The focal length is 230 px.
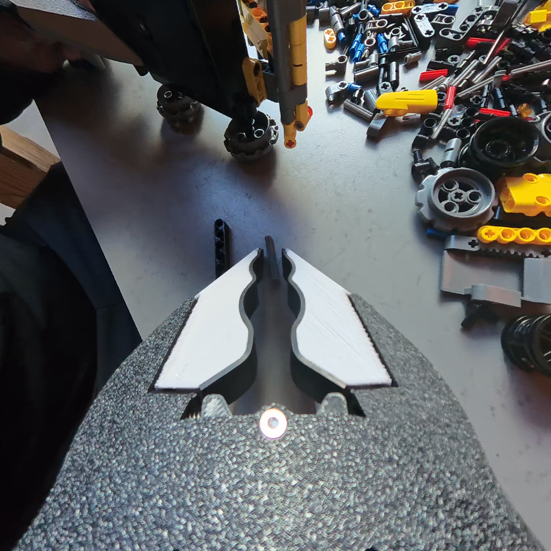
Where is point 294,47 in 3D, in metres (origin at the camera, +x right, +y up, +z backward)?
(0.008, 0.095, -0.097)

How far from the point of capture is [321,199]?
0.158 m

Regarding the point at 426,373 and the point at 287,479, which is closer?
the point at 287,479

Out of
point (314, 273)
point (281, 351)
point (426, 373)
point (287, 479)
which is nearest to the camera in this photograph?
point (287, 479)

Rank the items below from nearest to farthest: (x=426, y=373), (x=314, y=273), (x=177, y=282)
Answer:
(x=426, y=373) → (x=314, y=273) → (x=177, y=282)

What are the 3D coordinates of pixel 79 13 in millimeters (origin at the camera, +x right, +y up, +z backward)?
(-115, 155, -136)

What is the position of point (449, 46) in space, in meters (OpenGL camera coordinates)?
(0.119, 0.157, -0.158)

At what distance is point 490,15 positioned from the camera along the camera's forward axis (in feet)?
0.517

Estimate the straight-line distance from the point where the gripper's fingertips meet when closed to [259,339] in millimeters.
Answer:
56

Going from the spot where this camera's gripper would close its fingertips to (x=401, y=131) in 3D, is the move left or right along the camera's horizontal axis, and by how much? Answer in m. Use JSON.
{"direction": "right", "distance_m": 0.086}

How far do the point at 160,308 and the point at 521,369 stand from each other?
0.696 feet

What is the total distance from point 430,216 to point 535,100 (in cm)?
9.9

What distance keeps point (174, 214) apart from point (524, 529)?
0.207m

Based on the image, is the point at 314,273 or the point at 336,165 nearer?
the point at 314,273

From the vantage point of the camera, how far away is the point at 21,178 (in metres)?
0.765

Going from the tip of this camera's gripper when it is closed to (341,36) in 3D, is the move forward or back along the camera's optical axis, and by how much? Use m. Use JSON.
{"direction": "forward", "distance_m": 0.022}

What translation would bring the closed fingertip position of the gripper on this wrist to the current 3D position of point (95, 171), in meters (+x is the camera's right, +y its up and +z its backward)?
(-0.158, 0.078, -0.051)

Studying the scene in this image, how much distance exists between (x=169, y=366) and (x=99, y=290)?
30.2 centimetres

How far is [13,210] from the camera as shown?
1178mm

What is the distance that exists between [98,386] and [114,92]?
0.300 metres

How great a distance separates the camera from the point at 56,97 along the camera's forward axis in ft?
0.776

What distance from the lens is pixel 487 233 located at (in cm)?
12.5

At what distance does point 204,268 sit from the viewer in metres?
0.164

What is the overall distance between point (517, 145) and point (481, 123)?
0.087 feet

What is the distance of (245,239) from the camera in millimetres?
163

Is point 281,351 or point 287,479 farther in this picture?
point 281,351

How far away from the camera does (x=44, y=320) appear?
24.3cm
